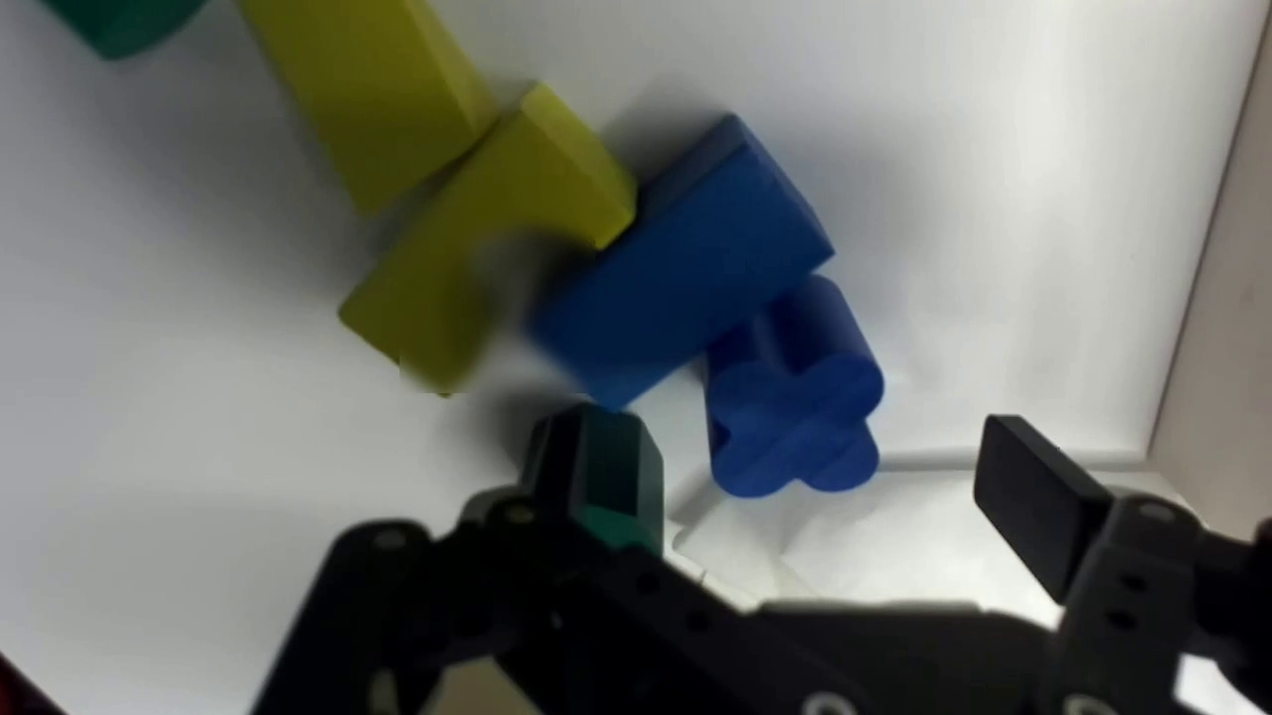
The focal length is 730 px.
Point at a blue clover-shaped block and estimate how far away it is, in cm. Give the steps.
Location: (792, 368)
Edges: (706, 392), (883, 379)
Size in pixels = sqrt((883 - 706)**2 + (392 - 379)**2) = 177 px
Physical size ~ 3.2 cm
Distance from the camera = focal length * physical size / size in pixels = 730 * 3.2 / 177 = 13.2 cm
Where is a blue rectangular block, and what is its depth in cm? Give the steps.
Location: (726, 244)
Edges: (564, 366), (788, 179)
Size in pixels = sqrt((788 - 564)**2 + (366 - 179)**2) = 292 px
Physical size ~ 5.6 cm
Distance from the camera = focal length * physical size / size in pixels = 730 * 5.6 / 292 = 14.0 cm
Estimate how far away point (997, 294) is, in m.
0.182
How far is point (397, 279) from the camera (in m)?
0.135
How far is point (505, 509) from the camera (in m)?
0.115
